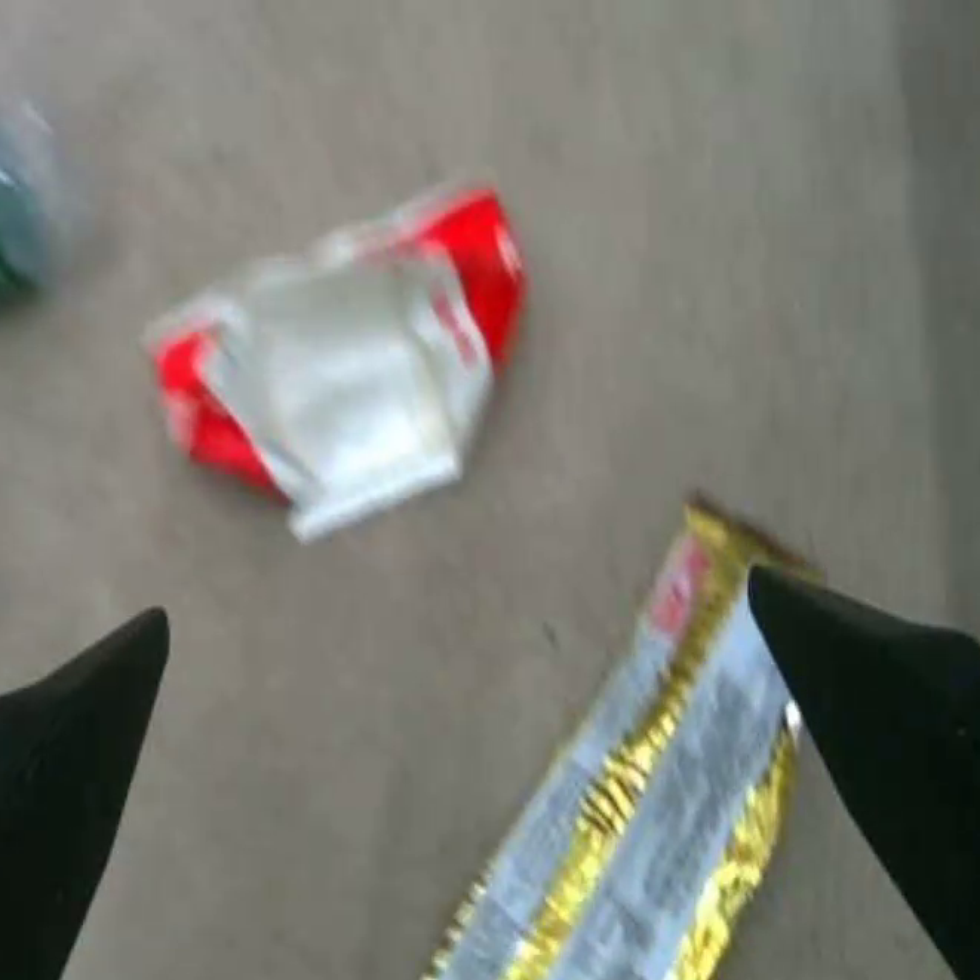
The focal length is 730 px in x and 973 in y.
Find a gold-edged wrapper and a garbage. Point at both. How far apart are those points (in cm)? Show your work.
Gold-edged wrapper: at (613, 788), depth ≈ 23.6 cm
Garbage: at (326, 375), depth ≈ 27.8 cm
Difference in the image plane ≈ 14.4 cm
Depth difference = 27.8 − 23.6 = 4.2 cm
Straight-line distance = √(difference in the image plane² + depth difference²) = √(14.4² + 4.2²) = 15.0 cm
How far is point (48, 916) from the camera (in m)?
0.085
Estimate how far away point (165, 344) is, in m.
0.325
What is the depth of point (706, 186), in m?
0.334
